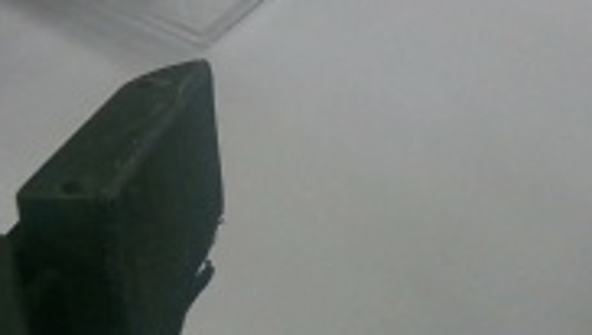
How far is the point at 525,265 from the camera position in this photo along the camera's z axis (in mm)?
200

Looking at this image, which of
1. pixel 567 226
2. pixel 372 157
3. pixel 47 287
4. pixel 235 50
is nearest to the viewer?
pixel 47 287

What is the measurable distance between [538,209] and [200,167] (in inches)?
5.80

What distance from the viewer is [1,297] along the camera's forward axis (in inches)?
2.64

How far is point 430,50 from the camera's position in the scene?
26.5 cm

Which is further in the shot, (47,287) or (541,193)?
(541,193)

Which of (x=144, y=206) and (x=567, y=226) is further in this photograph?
(x=567, y=226)

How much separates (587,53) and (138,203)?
0.724 feet

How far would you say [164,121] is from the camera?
8.5 cm

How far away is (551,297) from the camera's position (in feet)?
0.630

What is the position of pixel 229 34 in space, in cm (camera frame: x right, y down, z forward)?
(-2.6, -5.4, 28.9)

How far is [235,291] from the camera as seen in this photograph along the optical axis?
21.0cm

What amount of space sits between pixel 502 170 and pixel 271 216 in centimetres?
7.5

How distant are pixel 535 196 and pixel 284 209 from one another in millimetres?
79

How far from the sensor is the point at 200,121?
0.093 m

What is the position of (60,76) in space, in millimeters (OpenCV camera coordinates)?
(-89, -35, 283)

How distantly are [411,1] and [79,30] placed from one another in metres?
0.137

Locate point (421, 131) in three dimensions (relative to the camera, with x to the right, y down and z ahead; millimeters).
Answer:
(43, -12, 239)

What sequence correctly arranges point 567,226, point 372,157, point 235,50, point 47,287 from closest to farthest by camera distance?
point 47,287
point 567,226
point 372,157
point 235,50

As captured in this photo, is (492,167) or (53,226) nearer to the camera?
(53,226)

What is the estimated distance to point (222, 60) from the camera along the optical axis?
0.278 metres

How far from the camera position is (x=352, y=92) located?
0.840 feet

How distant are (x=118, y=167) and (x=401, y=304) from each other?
137mm
